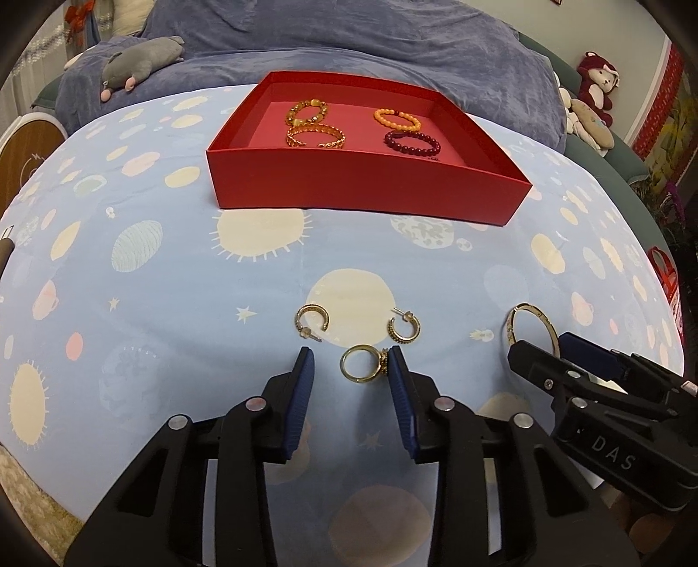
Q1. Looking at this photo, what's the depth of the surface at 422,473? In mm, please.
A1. 101 mm

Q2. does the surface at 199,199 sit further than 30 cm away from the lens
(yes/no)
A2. no

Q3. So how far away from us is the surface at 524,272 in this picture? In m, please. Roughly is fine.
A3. 0.19 m

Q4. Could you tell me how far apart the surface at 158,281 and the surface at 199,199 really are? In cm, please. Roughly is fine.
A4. 8 cm

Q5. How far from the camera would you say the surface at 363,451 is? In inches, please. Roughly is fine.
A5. 4 in

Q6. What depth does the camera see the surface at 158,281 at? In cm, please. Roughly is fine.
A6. 13 cm

